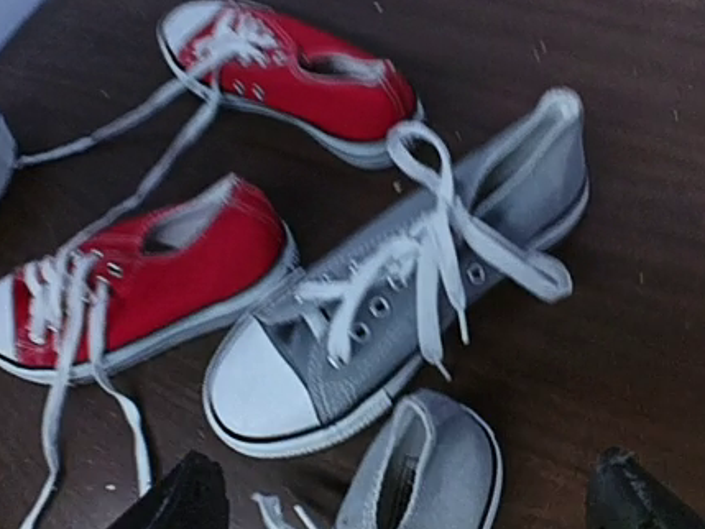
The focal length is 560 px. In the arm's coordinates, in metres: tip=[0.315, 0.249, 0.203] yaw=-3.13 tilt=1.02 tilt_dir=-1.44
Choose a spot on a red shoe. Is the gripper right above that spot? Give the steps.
Red shoe: at (311, 79)
Spot straight below the gripper: (470, 504)
Error right in the image ≈ -0.077 m
Error up in the image ≈ 0.238 m
Image right, in the arm's axes = (cos(yaw), sin(yaw)) = (cos(-3.13), sin(-3.13)) = (-1.000, -0.012)
Image up, in the arm's axes = (-sin(yaw), cos(yaw)) = (0.012, -1.000)
Move = error right × image right + error up × image up = -0.077 × (-1.000, -0.012) + 0.238 × (0.012, -1.000) = (0.080, -0.237) m
Target = tip + move = (0.315, 0.249) + (0.080, -0.237) = (0.395, 0.012) m
Length of the move = √(0.080² + (-0.237)²) = 0.250 m
Lined up (within 0.02 m)? 0.250 ≥ 0.02, so no
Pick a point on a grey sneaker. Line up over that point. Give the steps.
Grey sneaker: at (317, 363)
Spot straight below the gripper: (470, 504)
Error right in the image ≈ -0.068 m
Error up in the image ≈ 0.068 m
Image right, in the arm's axes = (cos(yaw), sin(yaw)) = (cos(-3.13), sin(-3.13)) = (-1.000, -0.012)
Image up, in the arm's axes = (-sin(yaw), cos(yaw)) = (0.012, -1.000)
Move = error right × image right + error up × image up = -0.068 × (-1.000, -0.012) + 0.068 × (0.012, -1.000) = (0.069, -0.067) m
Target = tip + move = (0.315, 0.249) + (0.069, -0.067) = (0.384, 0.182) m
Length of the move = √(0.069² + (-0.067)²) = 0.096 m
Lined up before moving (within 0.02 m)? 0.096 ≥ 0.02, so no
